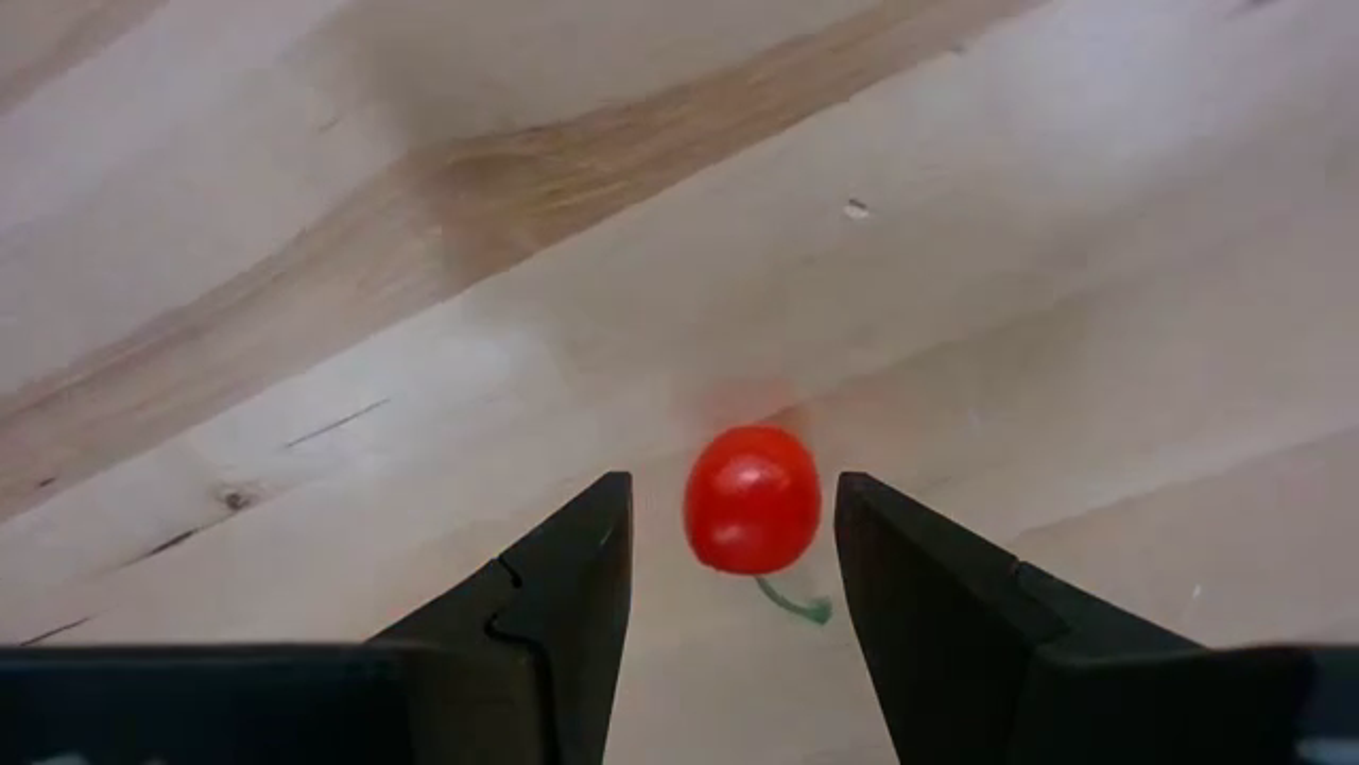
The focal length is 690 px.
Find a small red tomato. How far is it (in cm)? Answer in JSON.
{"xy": [752, 491], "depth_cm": 11.4}
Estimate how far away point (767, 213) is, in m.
0.106
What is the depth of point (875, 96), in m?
0.097
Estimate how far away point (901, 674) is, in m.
0.083
